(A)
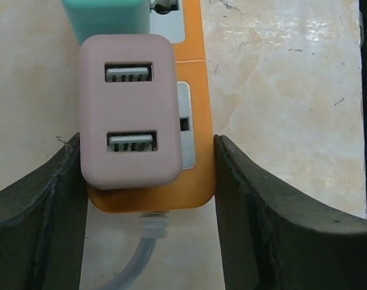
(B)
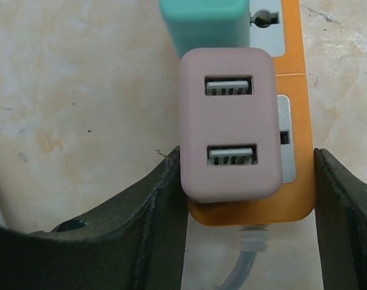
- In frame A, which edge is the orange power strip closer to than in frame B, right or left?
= left
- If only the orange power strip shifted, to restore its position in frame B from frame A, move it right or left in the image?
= right
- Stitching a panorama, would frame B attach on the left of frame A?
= yes
